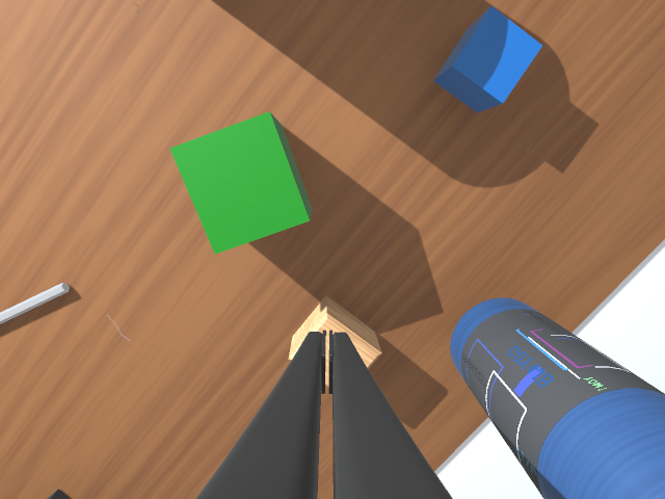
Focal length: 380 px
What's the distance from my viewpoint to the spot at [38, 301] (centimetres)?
16.9

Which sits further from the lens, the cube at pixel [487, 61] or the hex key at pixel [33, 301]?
hex key

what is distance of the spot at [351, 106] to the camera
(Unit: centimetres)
16.0

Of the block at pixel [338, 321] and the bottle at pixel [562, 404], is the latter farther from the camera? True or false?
False

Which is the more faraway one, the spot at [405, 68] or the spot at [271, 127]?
spot at [405, 68]

